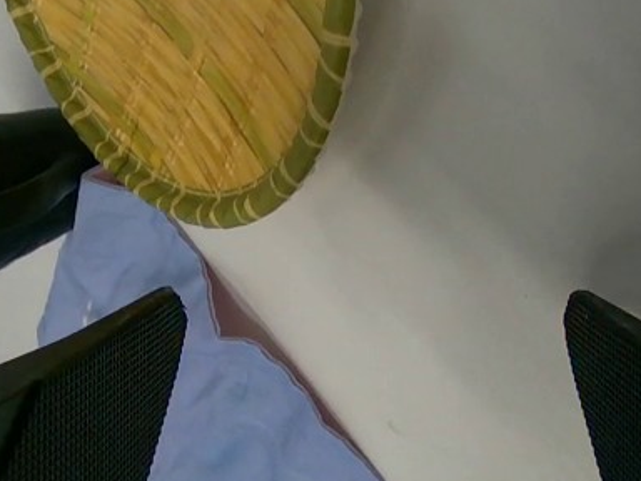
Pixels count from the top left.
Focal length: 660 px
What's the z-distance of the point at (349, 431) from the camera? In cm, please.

I'd estimate 24.9 centimeters.

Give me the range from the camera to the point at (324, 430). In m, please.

Maybe 0.258 meters.

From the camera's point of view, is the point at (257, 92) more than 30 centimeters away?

No

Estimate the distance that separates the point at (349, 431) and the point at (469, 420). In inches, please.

About 2.5 inches apart.

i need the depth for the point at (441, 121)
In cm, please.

Depth: 16.3 centimeters.

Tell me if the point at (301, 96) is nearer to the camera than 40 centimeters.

Yes

